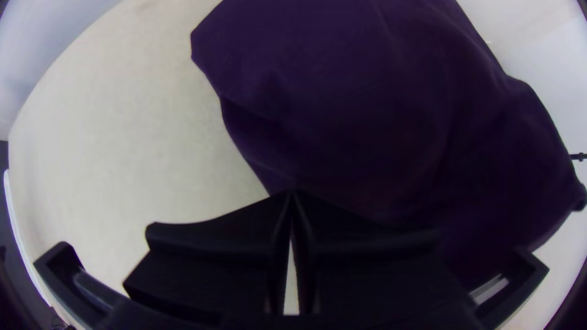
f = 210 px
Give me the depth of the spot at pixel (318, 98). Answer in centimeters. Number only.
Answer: 12
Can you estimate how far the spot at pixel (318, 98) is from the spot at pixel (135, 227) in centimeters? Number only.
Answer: 18
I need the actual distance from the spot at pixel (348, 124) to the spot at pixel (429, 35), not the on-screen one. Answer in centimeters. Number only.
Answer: 11
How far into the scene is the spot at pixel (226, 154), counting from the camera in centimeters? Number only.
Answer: 13
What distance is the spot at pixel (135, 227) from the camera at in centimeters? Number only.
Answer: 13
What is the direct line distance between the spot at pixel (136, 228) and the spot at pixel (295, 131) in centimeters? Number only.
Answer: 16
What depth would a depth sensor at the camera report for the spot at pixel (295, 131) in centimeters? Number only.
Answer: 12
